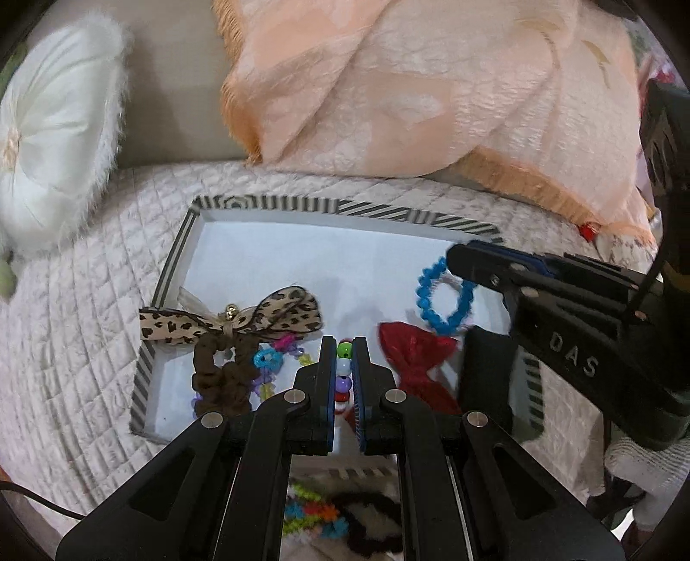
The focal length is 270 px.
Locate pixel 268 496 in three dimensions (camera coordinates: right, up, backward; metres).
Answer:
(-0.015, -0.044, -0.040)

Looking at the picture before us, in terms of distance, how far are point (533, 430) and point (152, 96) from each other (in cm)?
60.7

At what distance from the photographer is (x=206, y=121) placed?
0.976 ft

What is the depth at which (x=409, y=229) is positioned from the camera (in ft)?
0.90

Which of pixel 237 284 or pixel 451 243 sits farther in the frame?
pixel 451 243

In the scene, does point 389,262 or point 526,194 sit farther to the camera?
point 526,194

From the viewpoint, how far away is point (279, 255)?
9.79 inches

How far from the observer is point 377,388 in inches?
3.37

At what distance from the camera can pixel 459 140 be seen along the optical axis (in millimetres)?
264

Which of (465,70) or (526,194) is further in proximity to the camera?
(526,194)

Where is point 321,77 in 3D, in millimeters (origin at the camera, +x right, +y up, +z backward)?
(-21, 219, -223)

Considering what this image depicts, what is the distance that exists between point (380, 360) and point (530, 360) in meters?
0.14

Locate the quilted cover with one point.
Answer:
(86, 302)

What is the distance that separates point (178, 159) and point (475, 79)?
1.450ft

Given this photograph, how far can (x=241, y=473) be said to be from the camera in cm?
4.5

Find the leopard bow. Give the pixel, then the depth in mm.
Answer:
[242,322], 191 mm

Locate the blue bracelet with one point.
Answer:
[444,298]

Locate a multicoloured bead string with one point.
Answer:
(344,367)

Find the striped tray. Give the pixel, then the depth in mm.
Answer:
[268,204], 248 mm

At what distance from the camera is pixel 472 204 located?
33.4 centimetres

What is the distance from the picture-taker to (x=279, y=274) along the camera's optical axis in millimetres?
239

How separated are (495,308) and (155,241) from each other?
15.10 inches
